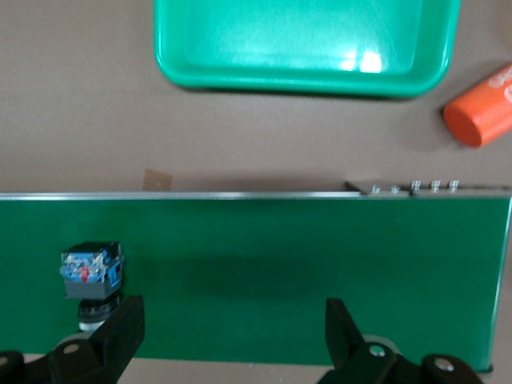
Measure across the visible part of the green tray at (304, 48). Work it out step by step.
Real size ≈ 25.3 cm
Edge pixels: (154, 48), (452, 48)
Size in the image = 452 − 154 = 298 px
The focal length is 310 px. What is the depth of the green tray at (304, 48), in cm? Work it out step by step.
Depth = focal length × real size / size in the image = 310 × 25.3 / 298 = 26.3 cm
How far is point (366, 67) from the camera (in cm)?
28.1
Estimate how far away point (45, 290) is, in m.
0.271
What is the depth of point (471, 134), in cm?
26.1
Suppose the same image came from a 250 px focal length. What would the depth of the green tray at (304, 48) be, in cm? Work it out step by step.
Depth = focal length × real size / size in the image = 250 × 25.3 / 298 = 21.2 cm
